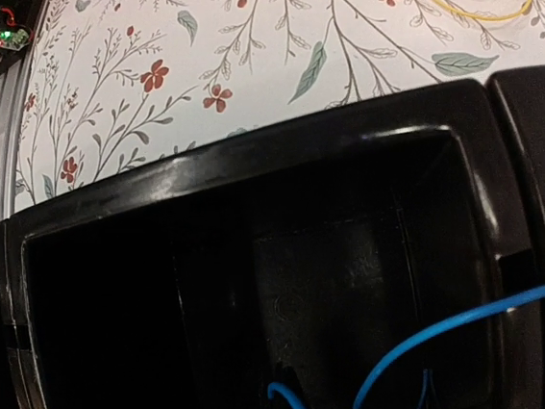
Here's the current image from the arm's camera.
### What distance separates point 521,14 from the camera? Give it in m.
0.118 m.

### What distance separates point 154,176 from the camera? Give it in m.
0.061 m.

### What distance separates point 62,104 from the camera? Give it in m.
0.185 m.

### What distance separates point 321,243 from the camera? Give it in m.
0.124 m.

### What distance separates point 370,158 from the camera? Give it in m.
0.056 m.

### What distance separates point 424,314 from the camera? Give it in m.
0.106 m.

